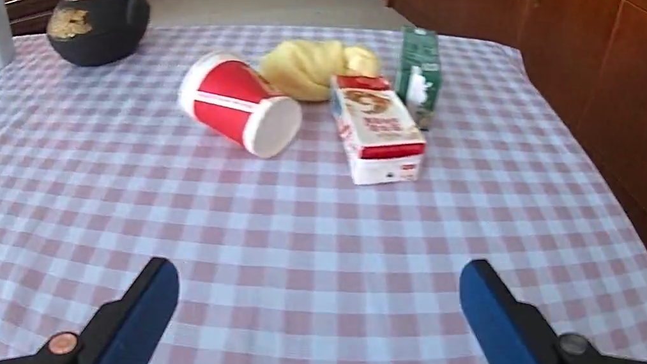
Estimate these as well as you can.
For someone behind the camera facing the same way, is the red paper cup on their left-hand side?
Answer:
yes
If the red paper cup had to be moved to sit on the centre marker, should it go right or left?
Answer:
right
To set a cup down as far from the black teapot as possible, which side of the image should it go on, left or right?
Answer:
right
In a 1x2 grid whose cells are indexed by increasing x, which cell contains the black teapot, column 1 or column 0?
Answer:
column 0
